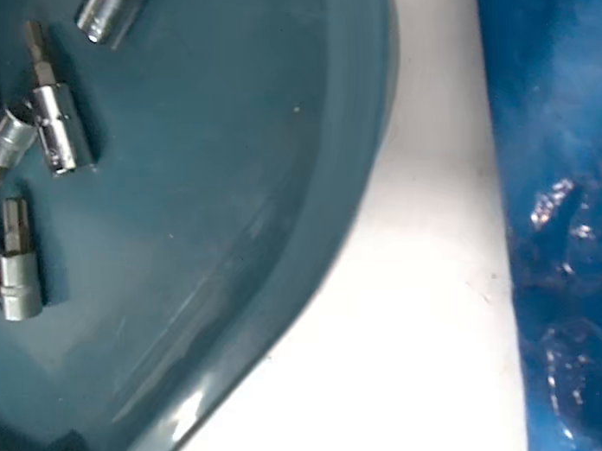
<question>Compute the norm of the vector from pixel (473,135) to pixel (340,309). I need it in inches. Just the number.</question>
<answer>1.9</answer>
<question>If you measured from the camera, would pixel (70,93) or pixel (446,10) be closer?</question>
<answer>pixel (446,10)</answer>
<question>Determine whether pixel (182,200) is positioned farther from the camera than pixel (473,135). Answer yes or no.</question>
<answer>yes</answer>
<question>Distance of pixel (340,309) from camera < 4 in? Answer yes or no.</question>
<answer>no</answer>
<question>How far is pixel (70,93) from pixel (491,174) (inches)? Just the number.</question>
<answer>4.3</answer>
<question>Pixel (483,353) — depth (inches)? Just the number.</question>
<answer>5.1</answer>
<question>the camera and pixel (491,174) less than 10 in apart? Answer yes or no.</question>
<answer>yes</answer>
